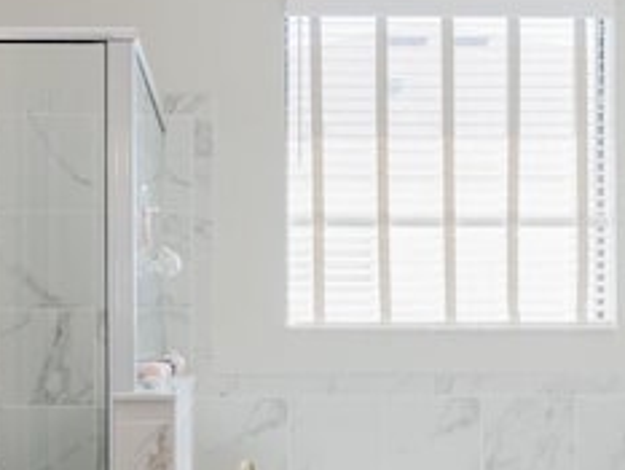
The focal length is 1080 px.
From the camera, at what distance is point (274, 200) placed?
3.56 m

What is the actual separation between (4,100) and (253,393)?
141 cm

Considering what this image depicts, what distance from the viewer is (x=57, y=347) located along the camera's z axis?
2.40 m

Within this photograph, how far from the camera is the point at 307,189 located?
3.61 m

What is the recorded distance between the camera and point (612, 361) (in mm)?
3615

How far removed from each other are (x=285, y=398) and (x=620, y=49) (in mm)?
1594

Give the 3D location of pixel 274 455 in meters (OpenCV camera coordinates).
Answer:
(-0.12, 0.71, 3.45)

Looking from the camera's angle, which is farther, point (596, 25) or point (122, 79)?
point (596, 25)

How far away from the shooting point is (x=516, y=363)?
3587 mm

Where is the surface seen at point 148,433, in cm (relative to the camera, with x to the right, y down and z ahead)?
(-36, 43, 231)

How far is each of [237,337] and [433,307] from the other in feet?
2.16

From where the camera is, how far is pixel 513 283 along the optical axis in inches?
143

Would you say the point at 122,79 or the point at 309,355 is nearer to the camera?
the point at 122,79

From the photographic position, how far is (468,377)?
3.55 metres

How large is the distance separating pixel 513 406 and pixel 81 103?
1824mm

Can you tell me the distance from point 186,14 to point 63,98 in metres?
1.22

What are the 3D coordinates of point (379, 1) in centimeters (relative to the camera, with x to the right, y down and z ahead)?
(21, -75, 364)

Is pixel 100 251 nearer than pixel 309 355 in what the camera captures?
Yes

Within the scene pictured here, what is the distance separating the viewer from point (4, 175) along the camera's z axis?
7.97 ft

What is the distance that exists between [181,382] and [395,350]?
2.59ft

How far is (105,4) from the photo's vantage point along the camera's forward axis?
357 cm
